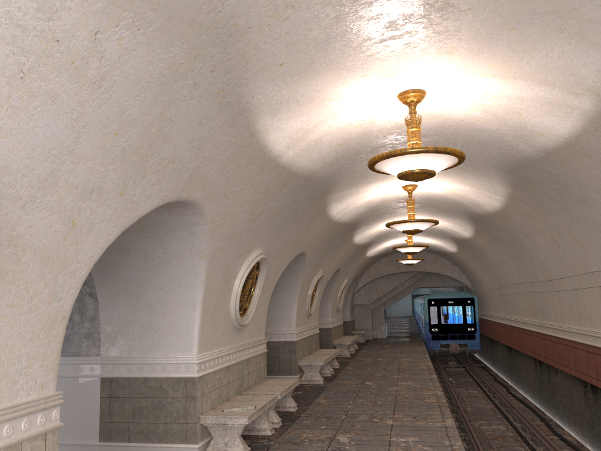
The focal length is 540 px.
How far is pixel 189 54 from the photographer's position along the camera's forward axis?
367 cm

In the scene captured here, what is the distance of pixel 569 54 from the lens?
14.6 ft

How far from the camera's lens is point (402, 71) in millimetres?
5243

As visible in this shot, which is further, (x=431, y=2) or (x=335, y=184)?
(x=335, y=184)

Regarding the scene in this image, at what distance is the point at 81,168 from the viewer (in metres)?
3.62

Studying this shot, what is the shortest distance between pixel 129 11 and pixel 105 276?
440 centimetres

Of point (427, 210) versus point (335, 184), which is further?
point (427, 210)

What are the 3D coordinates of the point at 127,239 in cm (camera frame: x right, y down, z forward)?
(-202, 16, 631)

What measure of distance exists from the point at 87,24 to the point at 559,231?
812 centimetres

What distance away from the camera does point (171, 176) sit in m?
4.71

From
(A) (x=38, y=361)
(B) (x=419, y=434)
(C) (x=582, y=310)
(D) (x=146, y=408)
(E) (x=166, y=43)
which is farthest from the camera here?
(C) (x=582, y=310)

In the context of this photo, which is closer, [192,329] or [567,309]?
[192,329]

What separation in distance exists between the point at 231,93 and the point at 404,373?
10829 mm

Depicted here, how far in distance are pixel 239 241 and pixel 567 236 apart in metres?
5.32

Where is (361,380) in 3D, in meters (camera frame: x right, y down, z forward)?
(1.40, 3.60, 12.57)

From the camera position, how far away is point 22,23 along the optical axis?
8.54 ft

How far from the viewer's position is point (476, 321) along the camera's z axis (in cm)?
2260

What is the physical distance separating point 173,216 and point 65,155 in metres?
2.45

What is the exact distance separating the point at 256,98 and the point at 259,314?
5.29 metres

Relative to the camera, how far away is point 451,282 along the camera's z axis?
1038 inches

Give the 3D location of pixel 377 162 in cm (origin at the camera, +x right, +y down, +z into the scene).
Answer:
(79, -65, 560)

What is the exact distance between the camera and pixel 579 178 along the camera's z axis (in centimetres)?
671

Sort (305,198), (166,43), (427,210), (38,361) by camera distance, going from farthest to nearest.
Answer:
1. (427,210)
2. (305,198)
3. (38,361)
4. (166,43)
